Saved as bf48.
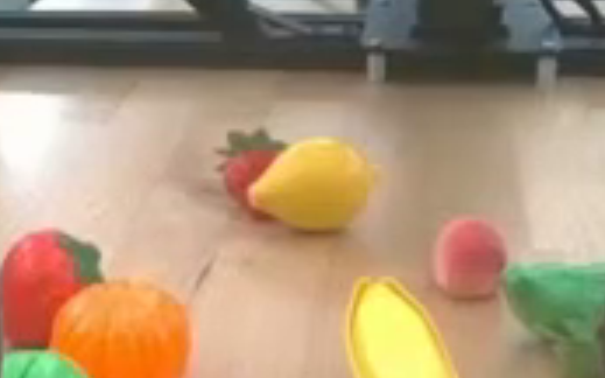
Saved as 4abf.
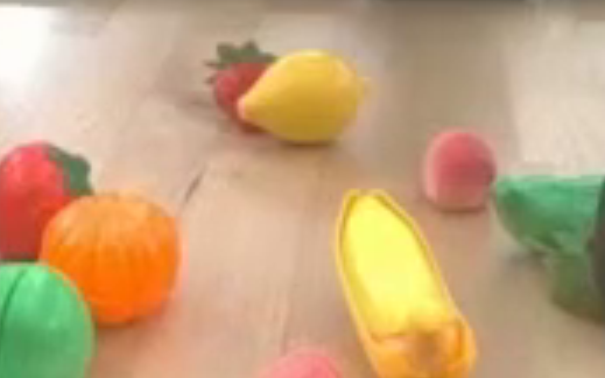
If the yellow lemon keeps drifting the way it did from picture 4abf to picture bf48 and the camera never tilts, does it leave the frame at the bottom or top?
bottom
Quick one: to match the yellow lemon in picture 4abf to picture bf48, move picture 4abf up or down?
down
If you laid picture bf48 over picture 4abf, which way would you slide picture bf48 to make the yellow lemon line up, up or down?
up
